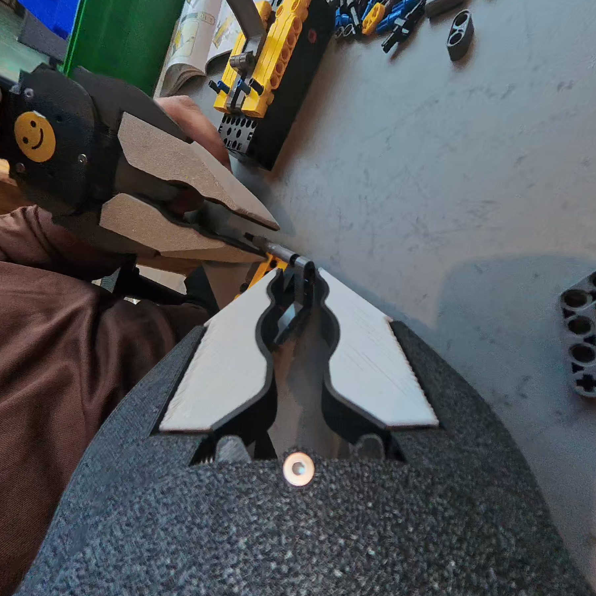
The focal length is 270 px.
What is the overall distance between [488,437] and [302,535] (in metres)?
0.047

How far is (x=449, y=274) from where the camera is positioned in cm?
11.0

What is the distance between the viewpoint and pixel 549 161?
9.4 cm

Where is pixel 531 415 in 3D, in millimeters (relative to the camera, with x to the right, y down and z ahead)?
(77, 39, 87)

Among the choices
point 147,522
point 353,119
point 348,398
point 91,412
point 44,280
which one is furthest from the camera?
point 44,280

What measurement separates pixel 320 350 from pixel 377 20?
18.8cm

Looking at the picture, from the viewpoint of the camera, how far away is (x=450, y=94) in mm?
122

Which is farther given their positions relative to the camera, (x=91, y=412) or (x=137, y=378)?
(x=137, y=378)

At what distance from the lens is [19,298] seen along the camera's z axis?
0.283 metres

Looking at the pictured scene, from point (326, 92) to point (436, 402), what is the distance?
0.196 metres

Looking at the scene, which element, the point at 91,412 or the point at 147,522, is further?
the point at 91,412

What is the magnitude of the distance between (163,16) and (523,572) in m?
0.643

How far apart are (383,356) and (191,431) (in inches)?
2.21

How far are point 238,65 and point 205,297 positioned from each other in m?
0.336

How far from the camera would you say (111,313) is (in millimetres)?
331

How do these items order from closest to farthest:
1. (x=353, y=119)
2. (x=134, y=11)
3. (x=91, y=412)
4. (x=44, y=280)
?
(x=353, y=119), (x=91, y=412), (x=44, y=280), (x=134, y=11)

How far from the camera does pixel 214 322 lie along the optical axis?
97 millimetres

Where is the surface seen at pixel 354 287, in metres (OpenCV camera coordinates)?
(0.030, -0.006, 0.139)

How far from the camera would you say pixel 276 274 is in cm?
12.6

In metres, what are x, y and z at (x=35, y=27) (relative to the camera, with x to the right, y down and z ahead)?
(-2.115, -2.184, 2.197)

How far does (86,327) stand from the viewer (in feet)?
0.962

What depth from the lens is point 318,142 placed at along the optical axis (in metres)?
0.174
